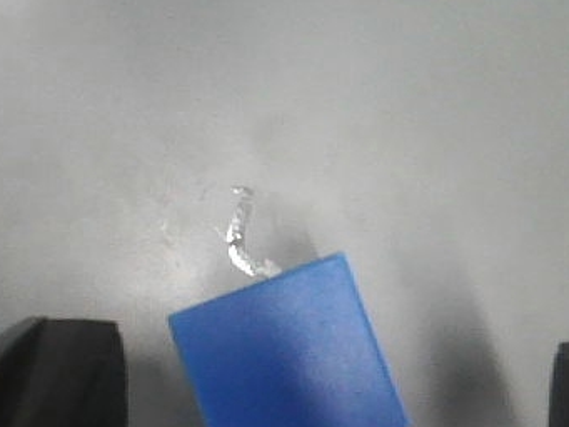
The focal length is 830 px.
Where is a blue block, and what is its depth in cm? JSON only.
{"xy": [286, 366], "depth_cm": 15.2}
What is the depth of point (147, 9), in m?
0.195
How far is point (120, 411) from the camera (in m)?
0.119
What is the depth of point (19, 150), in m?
0.187
